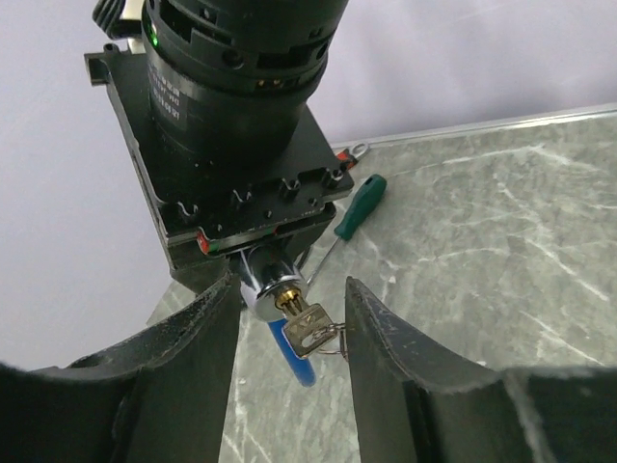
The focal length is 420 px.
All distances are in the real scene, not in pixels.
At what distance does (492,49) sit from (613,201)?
20.9cm

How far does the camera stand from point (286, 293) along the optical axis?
162 millimetres

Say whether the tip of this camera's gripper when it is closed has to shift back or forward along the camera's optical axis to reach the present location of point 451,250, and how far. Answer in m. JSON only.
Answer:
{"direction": "forward", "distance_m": 0.249}

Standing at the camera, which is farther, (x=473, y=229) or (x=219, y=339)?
(x=473, y=229)

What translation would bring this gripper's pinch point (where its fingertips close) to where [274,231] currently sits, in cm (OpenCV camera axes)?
(-0.8, -1.9, 1.7)

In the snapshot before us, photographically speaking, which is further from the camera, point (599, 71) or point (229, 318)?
point (599, 71)

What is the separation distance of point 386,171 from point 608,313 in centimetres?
29.4

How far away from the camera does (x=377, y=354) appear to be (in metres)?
0.08

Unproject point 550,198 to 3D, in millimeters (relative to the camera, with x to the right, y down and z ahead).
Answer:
(217, -30, 370)

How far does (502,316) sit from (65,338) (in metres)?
0.54

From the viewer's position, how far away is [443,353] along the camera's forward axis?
3.20 inches

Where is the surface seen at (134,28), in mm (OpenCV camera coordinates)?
(-71, -83, 169)

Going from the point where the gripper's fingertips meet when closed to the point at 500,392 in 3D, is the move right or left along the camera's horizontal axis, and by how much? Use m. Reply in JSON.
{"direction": "right", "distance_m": 0.022}

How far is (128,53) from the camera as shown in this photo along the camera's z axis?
16.9 centimetres

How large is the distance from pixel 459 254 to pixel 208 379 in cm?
33.4

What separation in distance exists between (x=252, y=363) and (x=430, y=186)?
0.915 ft

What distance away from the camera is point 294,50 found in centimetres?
11.7

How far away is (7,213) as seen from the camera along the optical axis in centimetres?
51.5

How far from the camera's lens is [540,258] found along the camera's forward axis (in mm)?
342

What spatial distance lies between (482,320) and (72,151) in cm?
54.8

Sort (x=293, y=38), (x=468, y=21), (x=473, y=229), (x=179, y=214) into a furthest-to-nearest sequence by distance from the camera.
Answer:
1. (x=468, y=21)
2. (x=473, y=229)
3. (x=179, y=214)
4. (x=293, y=38)

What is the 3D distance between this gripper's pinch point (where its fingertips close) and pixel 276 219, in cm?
2.6

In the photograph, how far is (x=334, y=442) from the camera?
34.9 cm

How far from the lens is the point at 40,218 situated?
0.54m

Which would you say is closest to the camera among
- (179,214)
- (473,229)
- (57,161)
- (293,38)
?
(293,38)

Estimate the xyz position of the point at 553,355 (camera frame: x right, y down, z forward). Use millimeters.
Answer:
(175, 89, 294)

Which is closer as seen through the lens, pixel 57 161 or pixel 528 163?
pixel 528 163
